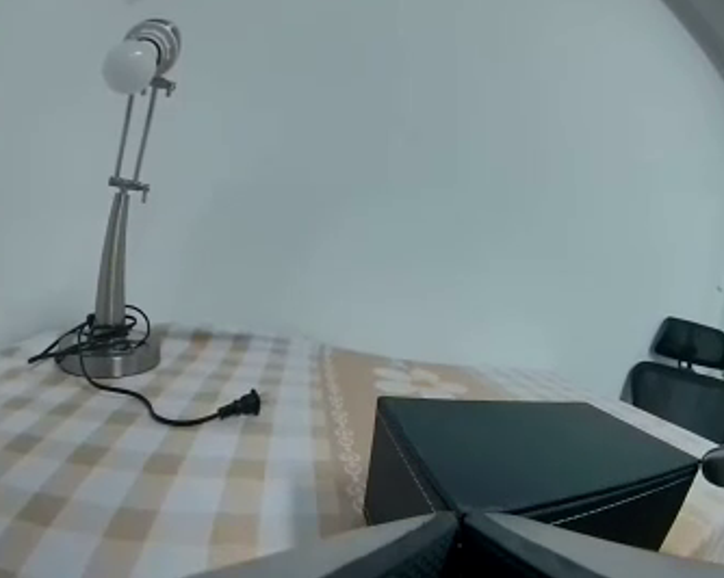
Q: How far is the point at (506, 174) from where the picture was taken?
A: around 73.8 centimetres
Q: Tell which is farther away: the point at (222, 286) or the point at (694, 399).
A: the point at (694, 399)
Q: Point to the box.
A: (521, 462)
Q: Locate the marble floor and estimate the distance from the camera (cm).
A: I can't find the marble floor in this picture.
